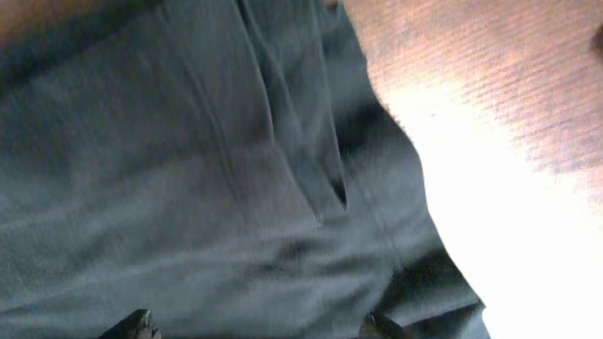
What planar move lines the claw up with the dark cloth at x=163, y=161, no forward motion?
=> Aligning the claw with the dark cloth at x=163, y=161 in the gripper's own frame takes 3.7 centimeters to the left and 2.5 centimeters up.
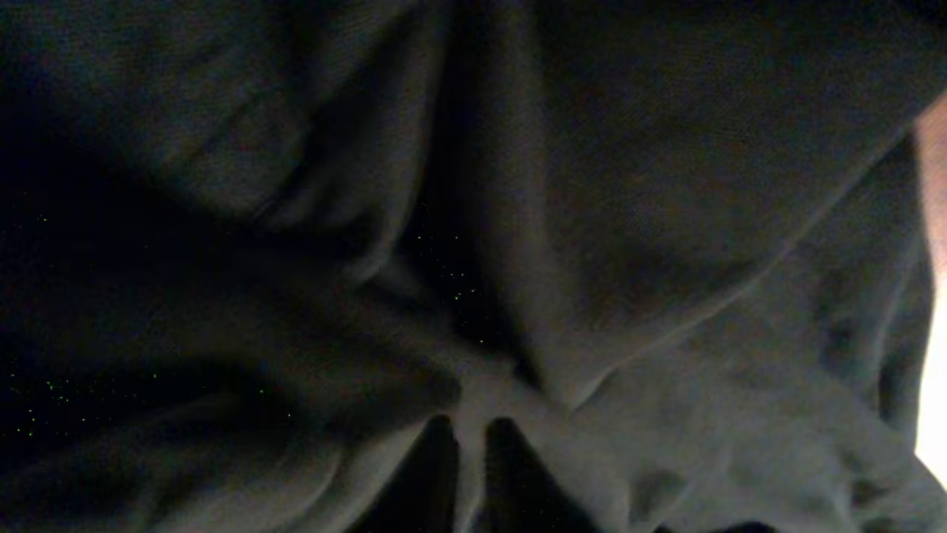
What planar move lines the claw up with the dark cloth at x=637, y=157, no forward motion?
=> Aligning the claw with the dark cloth at x=637, y=157 in the gripper's own frame takes 3.7 centimeters to the right and 4.9 centimeters up.
